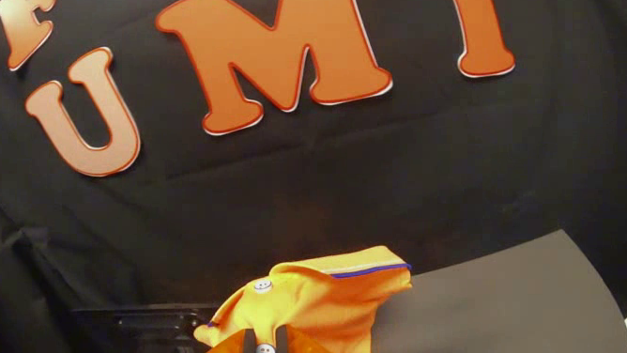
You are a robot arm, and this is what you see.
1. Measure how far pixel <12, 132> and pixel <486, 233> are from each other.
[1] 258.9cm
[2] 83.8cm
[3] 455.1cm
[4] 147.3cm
4
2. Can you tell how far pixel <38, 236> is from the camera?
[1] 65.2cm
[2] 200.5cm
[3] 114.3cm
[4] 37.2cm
1
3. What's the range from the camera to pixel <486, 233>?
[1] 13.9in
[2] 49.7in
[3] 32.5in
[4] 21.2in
3
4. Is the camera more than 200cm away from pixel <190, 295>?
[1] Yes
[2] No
2
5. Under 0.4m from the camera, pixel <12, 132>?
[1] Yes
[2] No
2
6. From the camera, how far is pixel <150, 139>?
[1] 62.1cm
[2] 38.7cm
1
